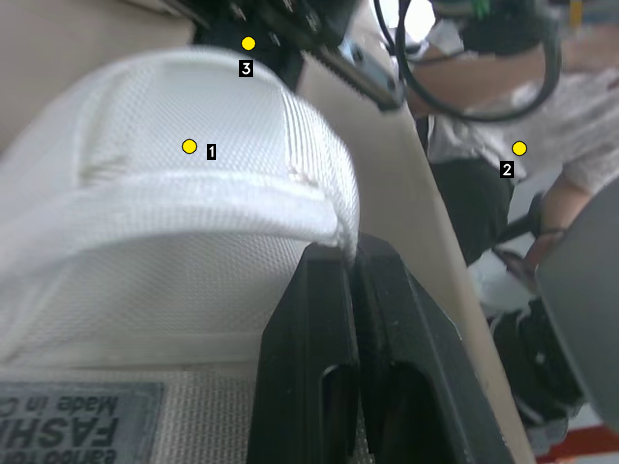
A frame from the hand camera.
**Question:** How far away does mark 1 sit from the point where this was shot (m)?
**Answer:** 0.076m

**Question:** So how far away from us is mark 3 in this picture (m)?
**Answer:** 0.124m

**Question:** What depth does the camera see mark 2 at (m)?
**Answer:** 0.853m

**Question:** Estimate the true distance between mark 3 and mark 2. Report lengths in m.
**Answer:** 0.887m

